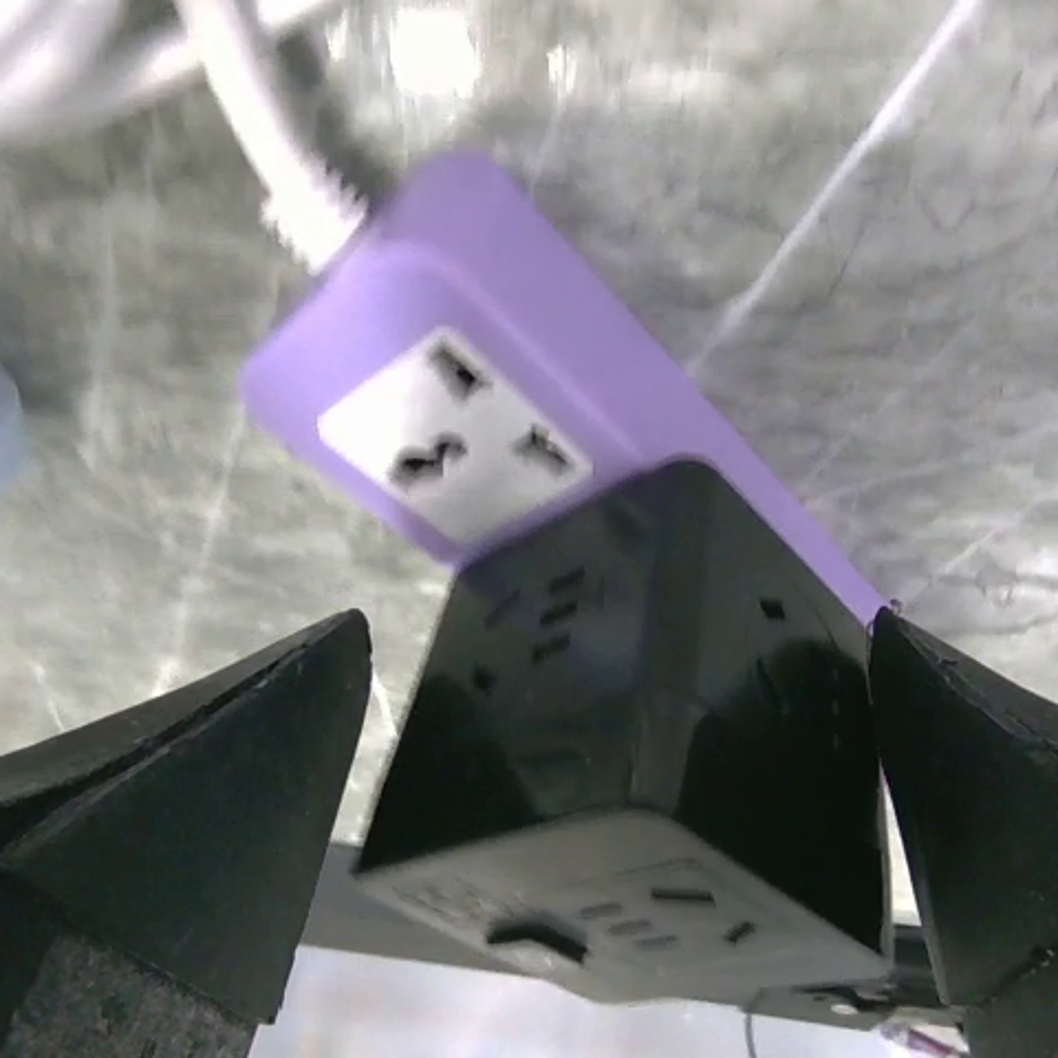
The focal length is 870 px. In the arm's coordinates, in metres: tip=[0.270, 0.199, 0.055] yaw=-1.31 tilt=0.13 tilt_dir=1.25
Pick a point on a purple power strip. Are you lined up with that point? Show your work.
Purple power strip: at (459, 258)
Going straight down, the gripper lands at: (614, 631)
Error right in the image ≈ -0.022 m
Error up in the image ≈ 0.060 m
Image right, in the arm's axes = (cos(yaw), sin(yaw)) = (cos(-1.31), sin(-1.31)) = (0.258, -0.966)
Image up, in the arm's axes = (-sin(yaw), cos(yaw)) = (0.966, 0.258)
Move = error right × image right + error up × image up = -0.022 × (0.258, -0.966) + 0.060 × (0.966, 0.258) = (0.052, 0.037) m
New position = tip + move = (0.270, 0.199) + (0.052, 0.037) = (0.322, 0.236) m
Length of the move = √(0.052² + 0.037²) = 0.064 m
Lined up (within 0.02 m)? 0.064 ≥ 0.02, so no
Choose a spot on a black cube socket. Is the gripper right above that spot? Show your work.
Black cube socket: at (631, 803)
Going straight down, the gripper lands at: (614, 631)
Error right in the image ≈ 0.009 m
Error up in the image ≈ 0.027 m, ignoring height (the point only appears below the landing spot because of the viewpoint)
Image right, in the arm's axes = (cos(yaw), sin(yaw)) = (cos(-1.31), sin(-1.31)) = (0.258, -0.966)
Image up, in the arm's axes = (-sin(yaw), cos(yaw)) = (0.966, 0.258)
Move = error right × image right + error up × image up = 0.009 × (0.258, -0.966) + 0.027 × (0.966, 0.258) = (0.028, -0.002) m
New position = tip + move = (0.270, 0.199) + (0.028, -0.002) = (0.298, 0.197) m
Length of the move = √(0.028² + (-0.002)²) = 0.028 m
Lined up (within 0.02 m)? 0.028 ≥ 0.02, so no
